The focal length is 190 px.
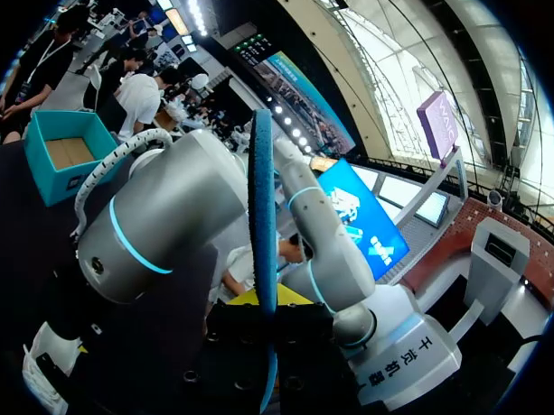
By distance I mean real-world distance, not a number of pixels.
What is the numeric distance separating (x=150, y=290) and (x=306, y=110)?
6112mm

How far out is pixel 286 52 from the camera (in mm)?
4730

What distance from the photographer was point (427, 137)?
1435 mm

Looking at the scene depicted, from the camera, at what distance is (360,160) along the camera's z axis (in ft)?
18.125

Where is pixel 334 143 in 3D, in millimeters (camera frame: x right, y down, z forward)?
(1821, -2002, 5594)

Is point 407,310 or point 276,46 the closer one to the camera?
point 407,310

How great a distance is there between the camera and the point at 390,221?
4.710 ft

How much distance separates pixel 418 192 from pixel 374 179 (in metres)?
1.967

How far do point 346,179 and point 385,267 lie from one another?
85.6 centimetres

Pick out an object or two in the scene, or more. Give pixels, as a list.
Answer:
- thin blue strip (263, 216)

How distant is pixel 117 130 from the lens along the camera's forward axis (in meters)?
1.022

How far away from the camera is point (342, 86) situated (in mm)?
4568

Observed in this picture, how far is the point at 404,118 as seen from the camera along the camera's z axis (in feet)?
12.700

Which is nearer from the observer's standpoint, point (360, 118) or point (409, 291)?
point (409, 291)

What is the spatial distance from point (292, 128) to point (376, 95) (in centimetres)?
287.0

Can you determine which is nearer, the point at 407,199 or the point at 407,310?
the point at 407,310

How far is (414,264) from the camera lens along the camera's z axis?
190.7 cm

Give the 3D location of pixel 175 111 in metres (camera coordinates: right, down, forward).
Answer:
(-1.015, -0.981, 1.562)
